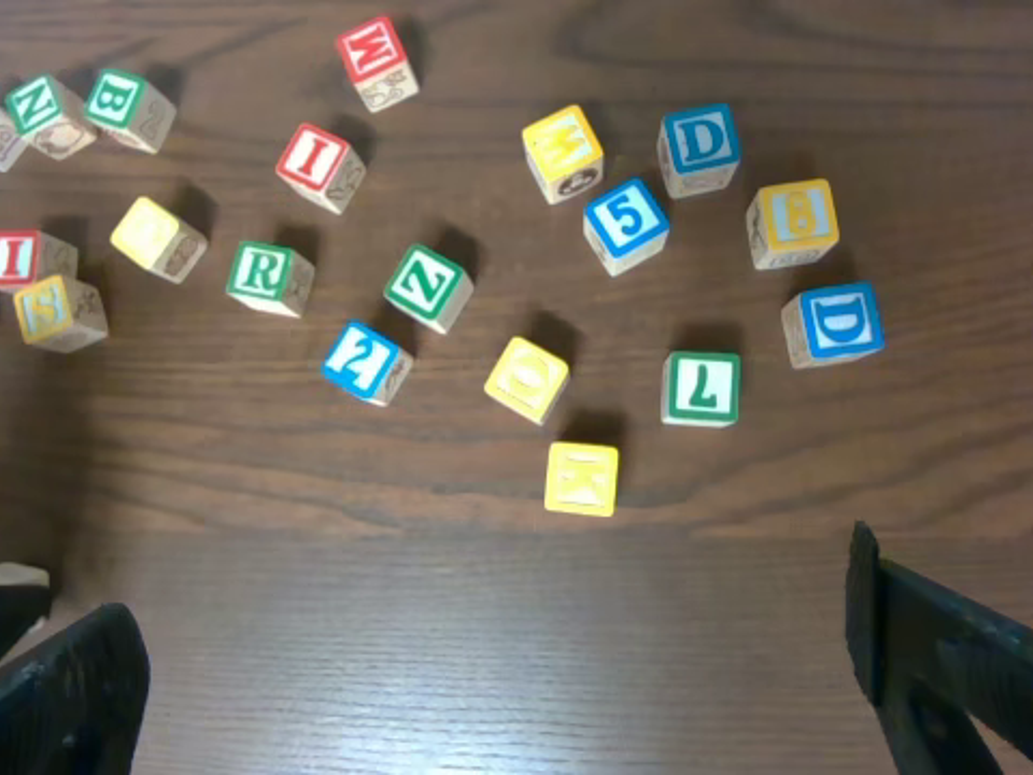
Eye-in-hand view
What does the yellow block at (582,463) measure across?
A: 3cm
B: 2cm
A
So how far away from us is the yellow block at (582,463) in this picture?
A: 15cm
B: 31cm
B
